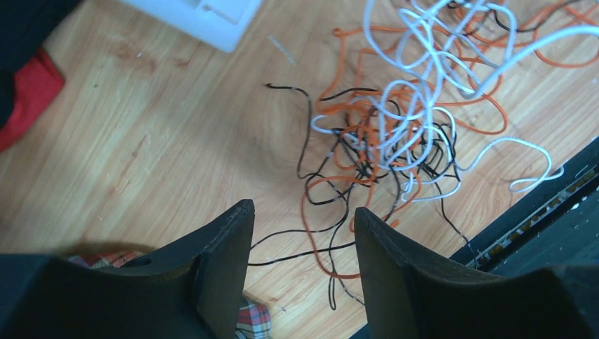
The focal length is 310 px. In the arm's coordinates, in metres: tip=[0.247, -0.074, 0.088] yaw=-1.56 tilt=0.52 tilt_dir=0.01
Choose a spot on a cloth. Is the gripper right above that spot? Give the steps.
Cloth: at (252, 318)
Where the gripper would land: (305, 160)
Offset right in the image ~ -0.045 m
Offset up in the image ~ -0.141 m
Image right, in the arm's axes = (cos(yaw), sin(yaw)) = (cos(-1.56), sin(-1.56)) = (0.011, -1.000)
Image up, in the arm's axes = (-sin(yaw), cos(yaw)) = (1.000, 0.011)
Move = offset right * image right + offset up * image up = -0.045 * (0.011, -1.000) + (-0.141) * (1.000, 0.011) = (-0.141, 0.043) m
Target = tip + move = (0.247, -0.074) + (-0.141, 0.043) = (0.106, -0.031) m
Length of the move = sqrt((-0.141)**2 + 0.043**2) = 0.147 m
Lined up (within 0.02 m)? 0.147 >= 0.02, so no
